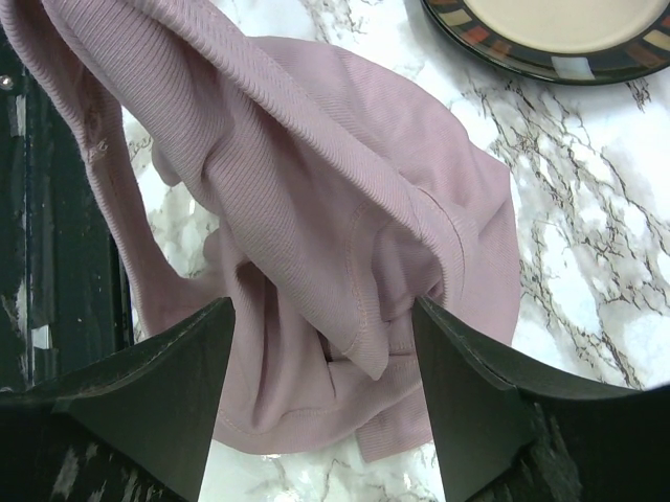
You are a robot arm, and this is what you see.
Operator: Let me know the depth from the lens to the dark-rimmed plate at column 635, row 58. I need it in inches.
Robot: 10.6 inches
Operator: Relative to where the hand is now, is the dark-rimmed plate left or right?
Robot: right
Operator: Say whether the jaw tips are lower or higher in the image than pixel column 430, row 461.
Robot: higher
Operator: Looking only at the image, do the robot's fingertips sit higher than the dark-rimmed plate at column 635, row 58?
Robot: no
